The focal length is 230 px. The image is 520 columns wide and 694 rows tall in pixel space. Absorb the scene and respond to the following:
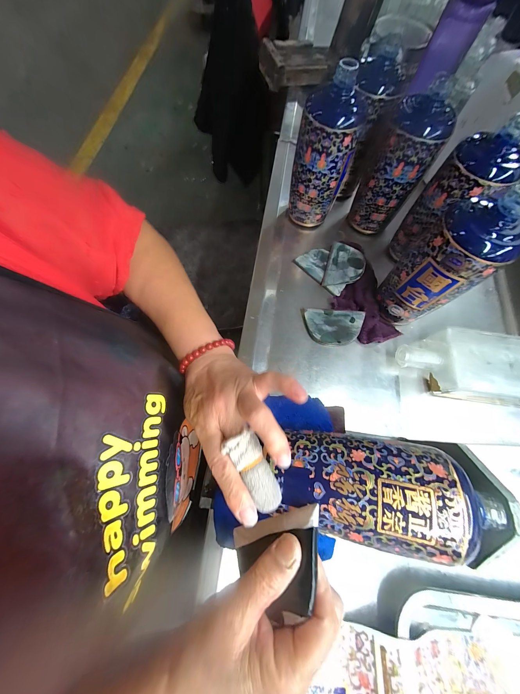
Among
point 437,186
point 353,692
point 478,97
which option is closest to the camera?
point 353,692

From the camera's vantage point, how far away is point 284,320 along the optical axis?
0.366 metres

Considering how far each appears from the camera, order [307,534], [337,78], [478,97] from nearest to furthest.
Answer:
[307,534]
[337,78]
[478,97]

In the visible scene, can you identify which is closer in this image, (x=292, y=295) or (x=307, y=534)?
(x=307, y=534)

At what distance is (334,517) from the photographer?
0.581 feet

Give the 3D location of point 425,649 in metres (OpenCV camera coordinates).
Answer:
(0.164, 0.300, 0.229)

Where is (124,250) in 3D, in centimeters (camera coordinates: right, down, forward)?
(-14.6, -10.3, 24.8)

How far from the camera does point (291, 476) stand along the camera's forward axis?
0.627ft

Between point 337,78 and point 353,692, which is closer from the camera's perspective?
point 353,692

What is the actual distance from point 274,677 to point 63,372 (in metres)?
0.218

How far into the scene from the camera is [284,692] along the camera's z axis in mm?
127

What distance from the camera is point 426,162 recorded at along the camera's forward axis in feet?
1.031

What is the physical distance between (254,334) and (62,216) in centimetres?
23.7

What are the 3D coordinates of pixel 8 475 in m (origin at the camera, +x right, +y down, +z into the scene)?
(-0.129, 0.065, 0.118)

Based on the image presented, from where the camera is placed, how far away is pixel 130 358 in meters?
0.197

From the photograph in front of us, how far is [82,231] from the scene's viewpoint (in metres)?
0.203

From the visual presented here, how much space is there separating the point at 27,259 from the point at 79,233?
0.053 m

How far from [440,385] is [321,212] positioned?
330mm

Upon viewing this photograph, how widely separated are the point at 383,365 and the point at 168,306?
31.4 cm

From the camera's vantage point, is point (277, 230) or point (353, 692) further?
point (277, 230)

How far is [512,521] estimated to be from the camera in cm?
17.7

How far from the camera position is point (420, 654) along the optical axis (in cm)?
22.6

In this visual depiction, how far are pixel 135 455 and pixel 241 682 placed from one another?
0.479ft
